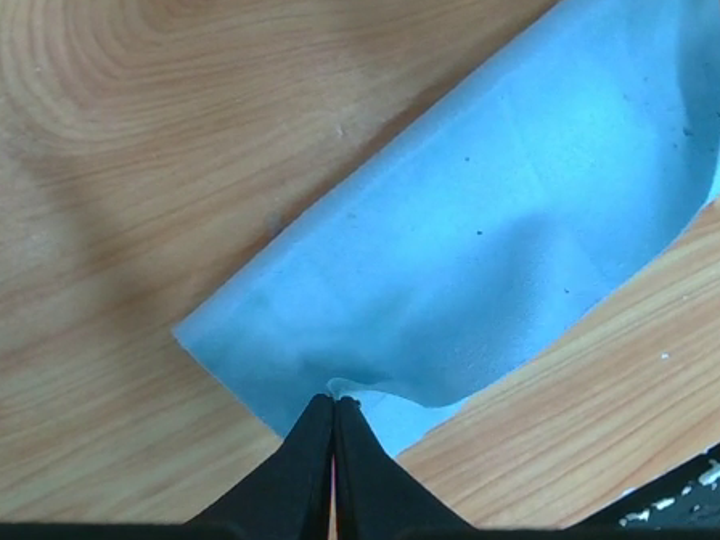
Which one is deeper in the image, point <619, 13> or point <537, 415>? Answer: point <537, 415>
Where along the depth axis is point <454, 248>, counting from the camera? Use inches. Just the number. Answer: 6.4
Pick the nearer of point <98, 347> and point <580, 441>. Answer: point <98, 347>
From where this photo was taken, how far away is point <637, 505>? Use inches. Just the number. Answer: 8.1
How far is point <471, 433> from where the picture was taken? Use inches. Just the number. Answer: 7.1
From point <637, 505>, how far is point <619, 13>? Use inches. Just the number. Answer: 5.5
